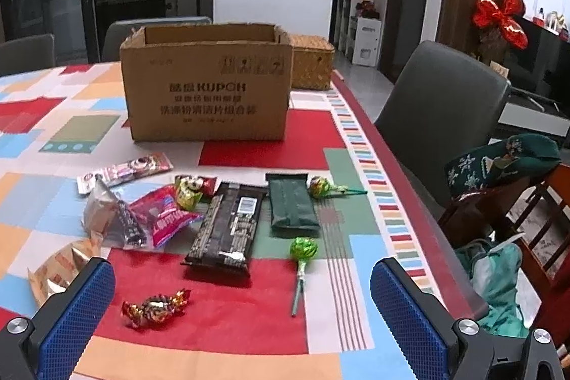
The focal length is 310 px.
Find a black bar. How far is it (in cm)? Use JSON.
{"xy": [231, 229], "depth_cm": 29.7}
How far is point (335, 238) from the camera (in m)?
0.307
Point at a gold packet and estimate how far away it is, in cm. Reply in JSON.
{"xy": [57, 267], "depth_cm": 22.3}
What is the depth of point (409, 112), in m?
0.790
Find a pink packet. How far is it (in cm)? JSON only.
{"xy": [163, 216], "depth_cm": 29.2}
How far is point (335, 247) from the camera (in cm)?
29.8
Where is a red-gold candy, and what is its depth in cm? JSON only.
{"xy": [156, 307], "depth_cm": 22.0}
